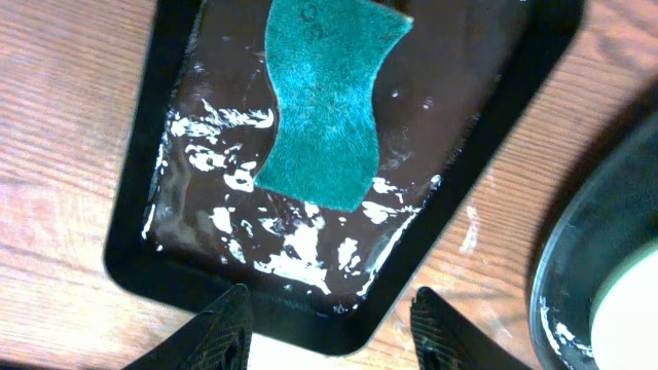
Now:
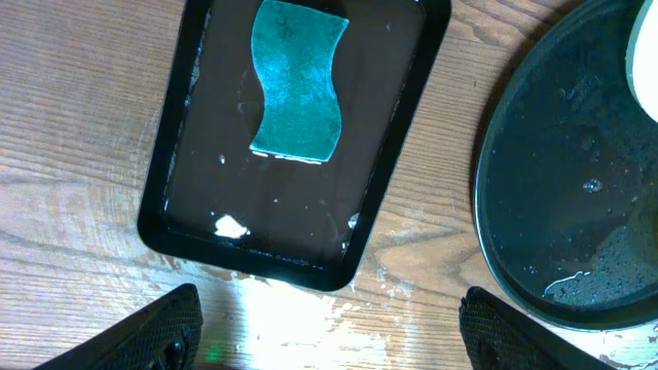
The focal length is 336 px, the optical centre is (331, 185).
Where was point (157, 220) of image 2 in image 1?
[137, 243]
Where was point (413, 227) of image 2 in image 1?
[448, 284]
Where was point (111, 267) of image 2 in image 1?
[88, 279]
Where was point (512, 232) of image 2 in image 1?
[573, 308]
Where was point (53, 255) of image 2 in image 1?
[23, 259]
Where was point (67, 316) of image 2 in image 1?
[43, 318]
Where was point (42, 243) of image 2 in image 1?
[10, 245]
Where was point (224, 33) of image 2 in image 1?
[229, 15]
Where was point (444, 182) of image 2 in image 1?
[501, 239]
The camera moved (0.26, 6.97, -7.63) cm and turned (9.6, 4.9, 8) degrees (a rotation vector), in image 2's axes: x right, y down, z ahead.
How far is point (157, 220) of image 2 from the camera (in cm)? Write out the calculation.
Same point in image 1: (137, 243)
Lens distortion: small
Without the rotation = (137, 243) rotated by (-9.6, -4.9, -8) degrees = (100, 341)
Shift in y = 341 − 220 = 121 px
Pixels from centre = 341 − 185 = 156 px
Depth = (focal length × move down − pixels from centre × move ahead) / shift = (336 × 6.97 − 156 × (-7.63)) / 121 = (2341.92 − (-1190.28)) / 121 = 3532.2 / 121 = 29.2 cm
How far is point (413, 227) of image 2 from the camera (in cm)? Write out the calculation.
Same point in image 1: (448, 284)
Lens distortion: small
Without the rotation = (448, 284) rotated by (-9.6, -4.9, -8) degrees = (440, 329)
Shift in y = 329 − 227 = 102 px
Pixels from centre = 329 − 185 = 144 px
Depth = (focal length × move down − pixels from centre × move ahead) / shift = (336 × 6.97 − 144 × (-7.63)) / 102 = (2341.92 − (-1098.72)) / 102 = 3440.64 / 102 = 33.7 cm
